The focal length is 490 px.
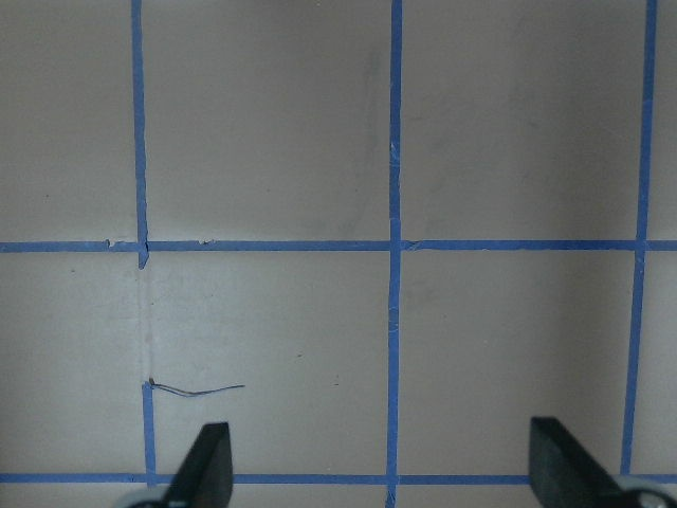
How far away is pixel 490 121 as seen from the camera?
46.6 cm

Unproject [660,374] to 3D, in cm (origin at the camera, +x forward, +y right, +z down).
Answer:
(49.0, 32.0, 12.0)

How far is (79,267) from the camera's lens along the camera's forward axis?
0.483 metres

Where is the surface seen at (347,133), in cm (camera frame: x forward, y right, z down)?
(46.8, 0.6, -11.4)

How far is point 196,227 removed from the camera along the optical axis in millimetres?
478

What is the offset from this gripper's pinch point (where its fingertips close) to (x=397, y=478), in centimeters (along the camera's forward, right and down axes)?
(34.3, 4.6, 17.3)

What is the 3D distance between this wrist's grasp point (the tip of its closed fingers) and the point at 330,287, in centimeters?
32.5

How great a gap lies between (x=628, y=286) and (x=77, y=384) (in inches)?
21.95

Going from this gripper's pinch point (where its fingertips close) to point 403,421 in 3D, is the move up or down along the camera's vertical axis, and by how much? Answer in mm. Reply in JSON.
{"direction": "down", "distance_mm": 112}

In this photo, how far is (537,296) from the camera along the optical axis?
483 millimetres

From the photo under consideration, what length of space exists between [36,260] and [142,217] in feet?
0.377

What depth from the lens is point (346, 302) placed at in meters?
0.485

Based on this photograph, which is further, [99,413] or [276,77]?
[99,413]

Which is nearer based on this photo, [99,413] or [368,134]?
[368,134]

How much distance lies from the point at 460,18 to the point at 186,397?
1.486ft

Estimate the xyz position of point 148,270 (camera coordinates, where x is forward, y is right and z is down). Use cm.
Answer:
(48.3, -18.9, 1.6)

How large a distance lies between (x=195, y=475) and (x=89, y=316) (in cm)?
43.1

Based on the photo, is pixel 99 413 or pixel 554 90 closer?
pixel 554 90

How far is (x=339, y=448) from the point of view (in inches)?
19.71

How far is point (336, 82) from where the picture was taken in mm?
464

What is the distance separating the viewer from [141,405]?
498 mm

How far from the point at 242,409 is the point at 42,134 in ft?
1.084

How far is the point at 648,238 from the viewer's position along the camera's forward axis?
476mm

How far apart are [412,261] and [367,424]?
0.171m

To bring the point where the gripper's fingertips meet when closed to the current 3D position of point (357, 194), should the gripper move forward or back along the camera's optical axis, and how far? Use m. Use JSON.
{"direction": "forward", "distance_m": 0.314}
